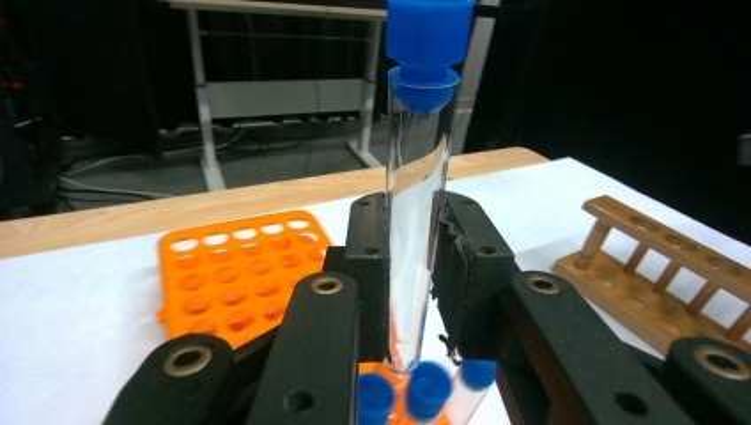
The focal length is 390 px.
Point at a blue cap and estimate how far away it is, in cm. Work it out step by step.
Pixel: (429, 388)
Edges: (409, 383), (445, 401)
Size in the image = sqrt((445 - 409)**2 + (401 - 383)**2) = 40 px
Physical size ~ 1.4 cm
Depth = focal length * physical size / size in the image = 390 * 1.4 / 40 = 13.7 cm
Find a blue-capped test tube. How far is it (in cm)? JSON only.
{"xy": [425, 23], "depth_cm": 5.7}
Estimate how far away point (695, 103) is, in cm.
91.8
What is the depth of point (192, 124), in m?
2.064
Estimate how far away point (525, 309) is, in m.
0.066
